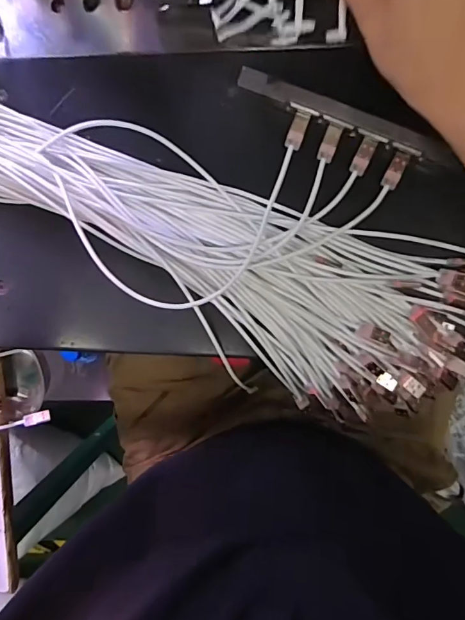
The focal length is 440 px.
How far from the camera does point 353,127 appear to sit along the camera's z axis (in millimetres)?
362

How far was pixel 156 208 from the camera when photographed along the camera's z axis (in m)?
0.374

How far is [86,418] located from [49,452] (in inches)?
6.19

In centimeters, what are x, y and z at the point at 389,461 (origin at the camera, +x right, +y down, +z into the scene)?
(18.2, 17.7, 50.2)

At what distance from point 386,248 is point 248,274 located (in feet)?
0.383

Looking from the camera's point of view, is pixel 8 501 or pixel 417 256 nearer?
pixel 417 256

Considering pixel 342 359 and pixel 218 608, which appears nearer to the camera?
pixel 218 608

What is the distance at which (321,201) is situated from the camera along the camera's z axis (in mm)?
366

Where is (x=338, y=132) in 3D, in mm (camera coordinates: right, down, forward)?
(85, -142, 364)

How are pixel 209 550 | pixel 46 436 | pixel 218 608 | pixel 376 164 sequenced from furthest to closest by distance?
pixel 46 436
pixel 376 164
pixel 209 550
pixel 218 608

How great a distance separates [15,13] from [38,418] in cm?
45.7

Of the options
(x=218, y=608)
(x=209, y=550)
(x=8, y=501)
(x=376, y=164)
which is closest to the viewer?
(x=218, y=608)

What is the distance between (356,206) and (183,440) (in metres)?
0.360

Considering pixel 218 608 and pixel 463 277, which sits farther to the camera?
pixel 463 277

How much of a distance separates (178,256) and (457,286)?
23.0 centimetres

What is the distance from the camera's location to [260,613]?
0.881 ft

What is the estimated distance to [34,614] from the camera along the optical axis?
0.886 ft

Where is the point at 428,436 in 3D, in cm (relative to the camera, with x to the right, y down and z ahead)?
(23.7, 15.4, 52.8)

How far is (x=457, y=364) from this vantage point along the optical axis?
0.374 meters

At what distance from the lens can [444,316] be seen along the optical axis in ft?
1.200

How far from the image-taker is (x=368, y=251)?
37.2 centimetres

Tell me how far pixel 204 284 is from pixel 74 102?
20.1 cm

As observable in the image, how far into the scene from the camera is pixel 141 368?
0.536 m
